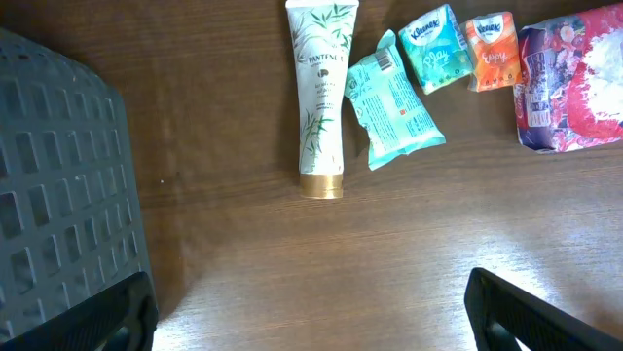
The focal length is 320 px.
Which is nearer to bumping into the top border of the picture: the Pantene tube or the teal wipes packet at [394, 118]? -> The Pantene tube
If you average the pixel positions of the Pantene tube and the orange pack, is the result to the right or left of the Pantene tube? -> Right
If this camera image were flipped horizontally once, which side of the teal wipes packet at [394, 118] would the orange pack be on: right or left? -> Left
Suppose a sheet of paper hides the photo's right half. Would most of the dark grey basket at [72, 235] be hidden? -> No
